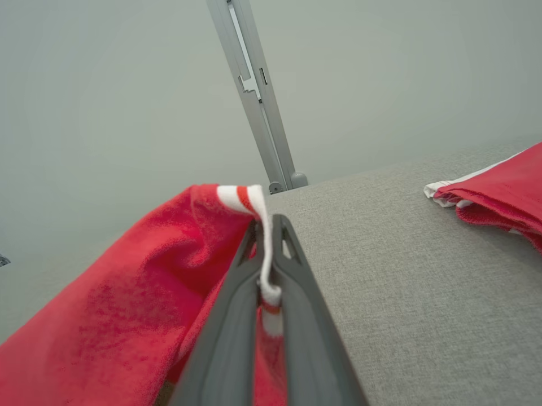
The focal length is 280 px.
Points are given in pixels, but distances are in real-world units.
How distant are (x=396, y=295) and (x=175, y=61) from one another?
0.599 metres

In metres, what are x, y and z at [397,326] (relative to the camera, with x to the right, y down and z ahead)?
(0.085, 0.083, 0.189)

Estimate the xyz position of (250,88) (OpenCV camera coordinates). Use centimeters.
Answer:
(-4.5, -25.2, 60.6)

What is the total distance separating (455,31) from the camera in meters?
0.543

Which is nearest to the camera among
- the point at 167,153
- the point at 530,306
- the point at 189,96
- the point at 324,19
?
the point at 530,306

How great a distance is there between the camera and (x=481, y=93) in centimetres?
59.9

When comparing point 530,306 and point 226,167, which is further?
point 226,167

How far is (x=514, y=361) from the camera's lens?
15.5cm

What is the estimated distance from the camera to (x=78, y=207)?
0.771 m

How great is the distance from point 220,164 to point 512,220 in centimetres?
59.0

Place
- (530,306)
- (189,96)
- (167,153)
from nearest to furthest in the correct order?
(530,306) → (189,96) → (167,153)

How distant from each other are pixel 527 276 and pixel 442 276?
5.2 centimetres

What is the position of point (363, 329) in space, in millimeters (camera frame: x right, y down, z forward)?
(63, 87, 193)

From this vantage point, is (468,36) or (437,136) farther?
(437,136)

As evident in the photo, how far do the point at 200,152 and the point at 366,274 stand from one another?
54.9cm

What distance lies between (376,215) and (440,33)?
1.594ft

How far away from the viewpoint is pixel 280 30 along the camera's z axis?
1.816ft

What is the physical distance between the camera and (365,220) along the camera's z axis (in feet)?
0.947

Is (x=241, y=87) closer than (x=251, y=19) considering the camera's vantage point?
No

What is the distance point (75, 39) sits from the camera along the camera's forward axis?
552mm

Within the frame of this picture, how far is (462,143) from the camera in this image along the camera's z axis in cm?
65.7

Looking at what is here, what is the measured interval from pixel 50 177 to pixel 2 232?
32.0 centimetres

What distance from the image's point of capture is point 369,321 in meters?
0.197
